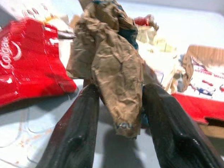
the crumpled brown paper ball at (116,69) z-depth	9 cm
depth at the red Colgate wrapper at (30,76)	13 cm
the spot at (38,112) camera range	12 cm
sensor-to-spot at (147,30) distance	22 cm
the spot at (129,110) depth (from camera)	9 cm
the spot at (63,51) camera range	19 cm
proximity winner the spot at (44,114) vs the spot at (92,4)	the spot at (92,4)
